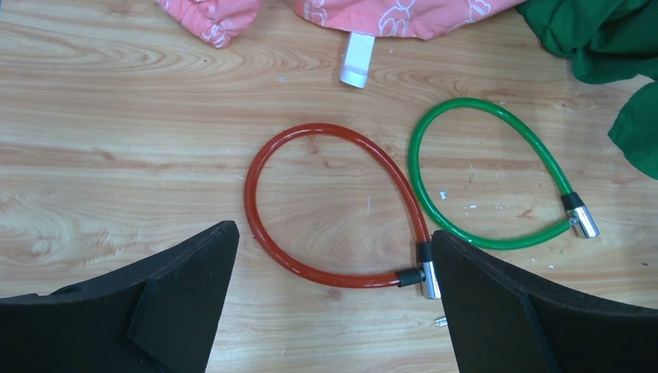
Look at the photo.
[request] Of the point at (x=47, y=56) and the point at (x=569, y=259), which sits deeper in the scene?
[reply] point at (x=569, y=259)
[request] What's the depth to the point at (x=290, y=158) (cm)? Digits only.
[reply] 37.2
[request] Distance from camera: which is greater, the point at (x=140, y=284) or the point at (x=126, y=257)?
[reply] point at (x=126, y=257)
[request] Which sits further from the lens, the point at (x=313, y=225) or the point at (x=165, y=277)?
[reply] point at (x=313, y=225)
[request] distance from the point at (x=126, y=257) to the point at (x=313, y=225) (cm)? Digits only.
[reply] 18.6
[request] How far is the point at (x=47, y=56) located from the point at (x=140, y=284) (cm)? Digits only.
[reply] 39.8
